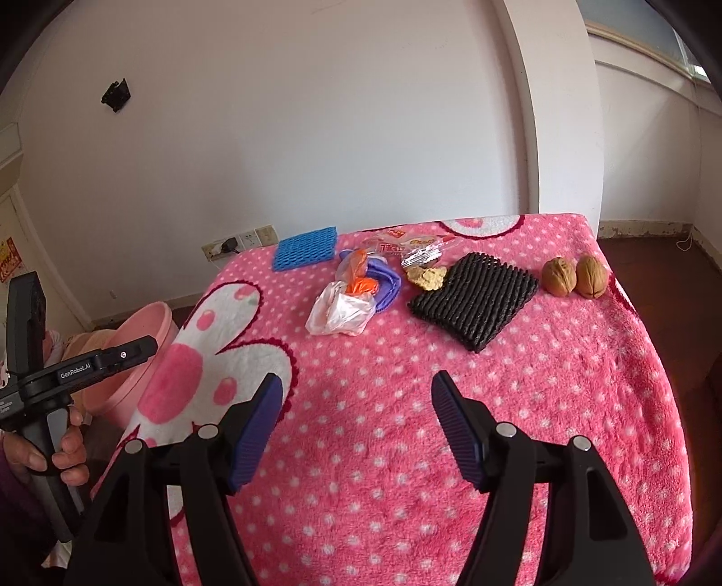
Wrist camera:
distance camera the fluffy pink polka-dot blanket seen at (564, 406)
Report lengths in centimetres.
Somewhere near 13.5 cm.

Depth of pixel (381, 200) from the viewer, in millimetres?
Depth: 927 mm.

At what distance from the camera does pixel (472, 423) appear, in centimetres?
Maybe 7.9 cm.

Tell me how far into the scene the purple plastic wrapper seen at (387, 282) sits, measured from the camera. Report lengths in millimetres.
It's about 250 mm away.

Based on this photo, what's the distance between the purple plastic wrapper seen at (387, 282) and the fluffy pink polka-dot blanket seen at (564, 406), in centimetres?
Straight line: 18.0 cm.

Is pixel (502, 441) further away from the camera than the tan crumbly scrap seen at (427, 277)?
nope

